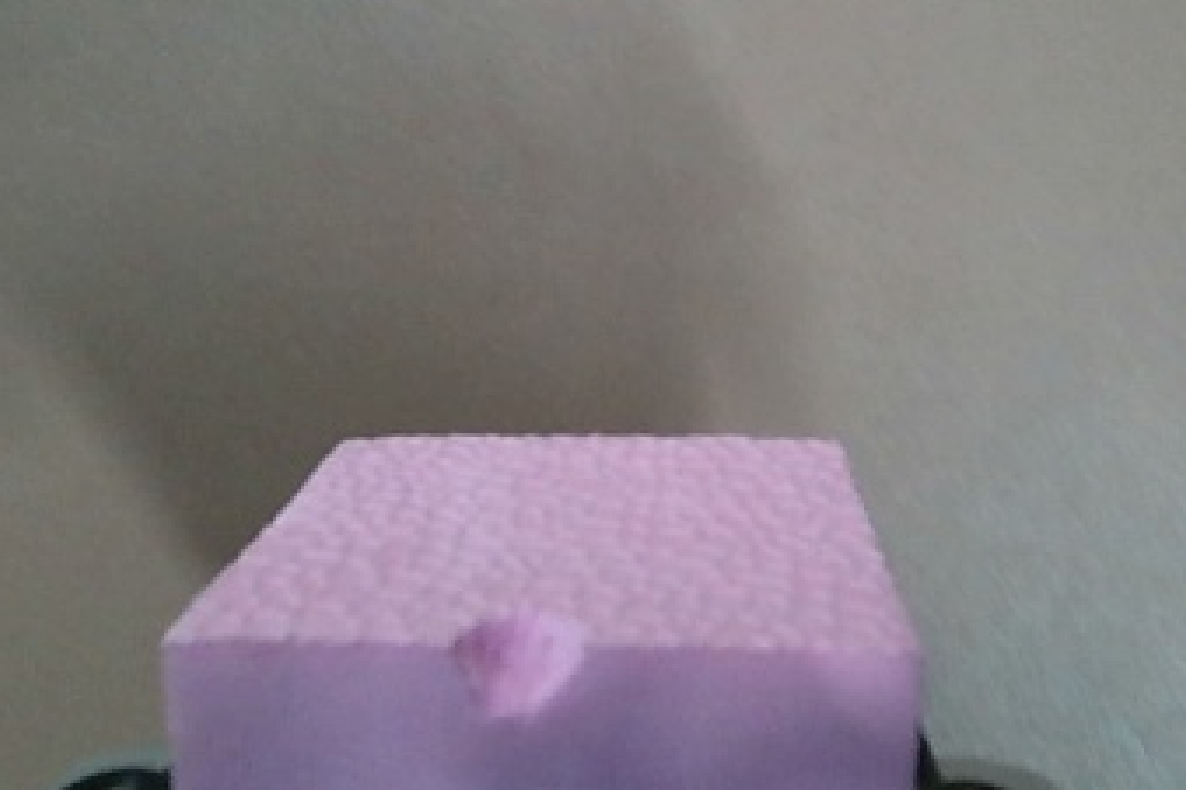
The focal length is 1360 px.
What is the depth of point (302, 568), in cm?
11.6
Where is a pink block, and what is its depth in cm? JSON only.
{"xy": [540, 714], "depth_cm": 10.5}
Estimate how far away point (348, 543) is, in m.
0.121
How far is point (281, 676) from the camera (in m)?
0.104
